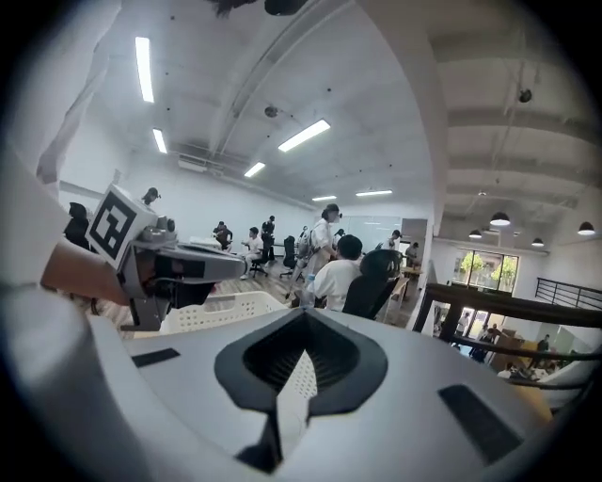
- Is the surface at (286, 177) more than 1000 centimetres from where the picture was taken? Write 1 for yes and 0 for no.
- 0
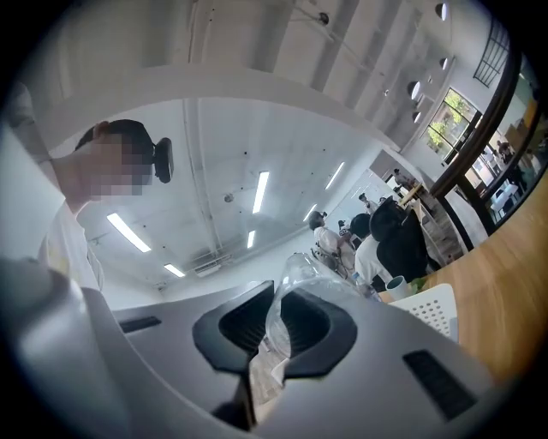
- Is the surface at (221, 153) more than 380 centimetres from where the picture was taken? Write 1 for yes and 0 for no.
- 0
